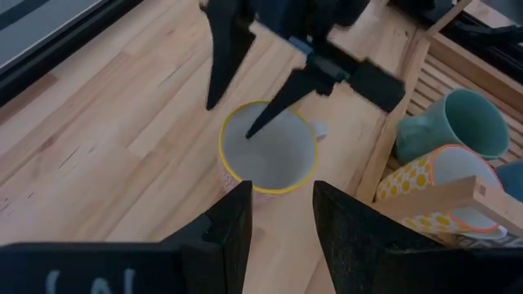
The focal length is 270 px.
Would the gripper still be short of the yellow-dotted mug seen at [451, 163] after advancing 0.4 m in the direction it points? no
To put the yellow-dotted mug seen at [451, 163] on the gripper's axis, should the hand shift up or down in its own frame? It's down in the gripper's frame.
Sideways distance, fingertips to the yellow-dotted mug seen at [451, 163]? Something like 0.185 m to the right.
